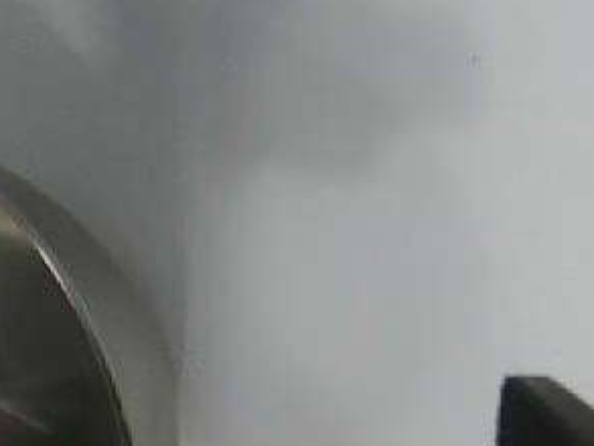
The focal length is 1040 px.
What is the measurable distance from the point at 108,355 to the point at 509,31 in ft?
0.455

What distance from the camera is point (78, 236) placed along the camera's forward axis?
0.911 feet

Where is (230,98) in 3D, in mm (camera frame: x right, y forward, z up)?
(-19, 299, 36)

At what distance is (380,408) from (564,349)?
0.168 feet

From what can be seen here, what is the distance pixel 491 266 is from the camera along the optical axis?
28.3 cm

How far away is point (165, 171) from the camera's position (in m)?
0.304

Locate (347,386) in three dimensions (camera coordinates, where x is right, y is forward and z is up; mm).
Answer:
(14, 293, -45)

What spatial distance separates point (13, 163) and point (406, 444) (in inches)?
5.64

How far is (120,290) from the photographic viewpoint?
0.279 m

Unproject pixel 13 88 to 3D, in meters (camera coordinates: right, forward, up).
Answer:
(-0.088, 0.315, 0.042)

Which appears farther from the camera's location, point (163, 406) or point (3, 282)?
point (3, 282)

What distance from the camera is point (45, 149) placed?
0.313 m

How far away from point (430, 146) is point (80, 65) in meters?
0.108

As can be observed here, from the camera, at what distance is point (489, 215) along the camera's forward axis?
28.3 centimetres

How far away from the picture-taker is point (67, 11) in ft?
1.020

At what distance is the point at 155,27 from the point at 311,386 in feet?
0.374

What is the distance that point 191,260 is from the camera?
0.303m

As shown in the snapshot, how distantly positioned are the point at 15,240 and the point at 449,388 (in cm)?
13.6

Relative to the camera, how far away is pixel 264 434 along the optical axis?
11.75 inches
